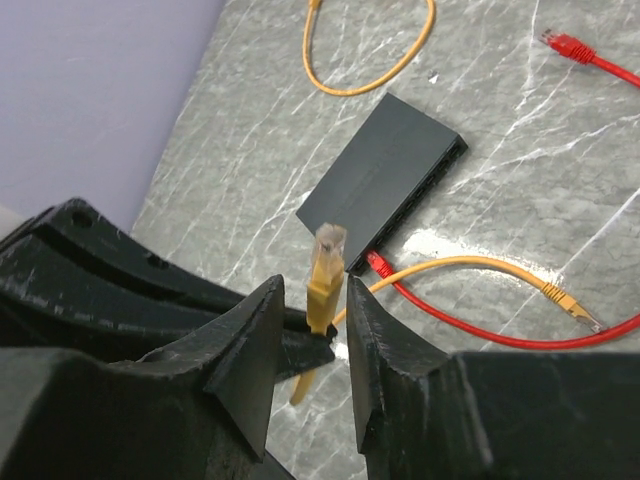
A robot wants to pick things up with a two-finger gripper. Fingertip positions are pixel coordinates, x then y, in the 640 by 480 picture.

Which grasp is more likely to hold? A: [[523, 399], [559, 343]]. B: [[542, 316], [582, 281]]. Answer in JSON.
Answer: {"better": "B", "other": "misses"}

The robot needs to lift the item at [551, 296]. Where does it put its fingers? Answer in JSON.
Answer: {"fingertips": [[545, 316], [577, 282]]}

